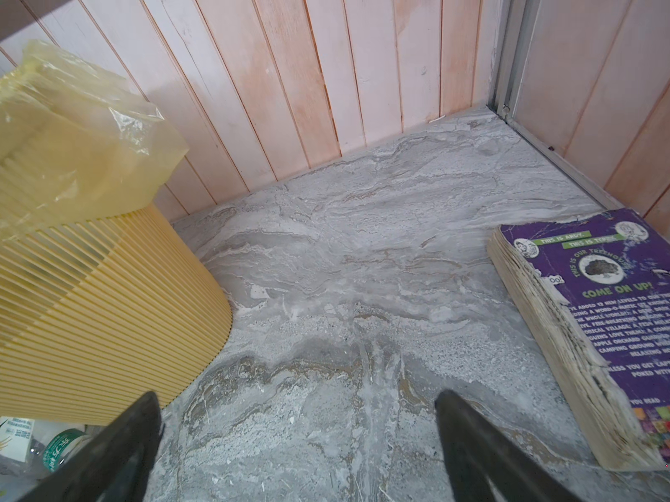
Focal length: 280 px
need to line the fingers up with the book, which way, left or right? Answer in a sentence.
With the gripper as reference, the book sits to the right.

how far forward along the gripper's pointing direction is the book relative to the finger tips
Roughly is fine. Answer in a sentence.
The axial distance from the jaws to the book is 12 centimeters.

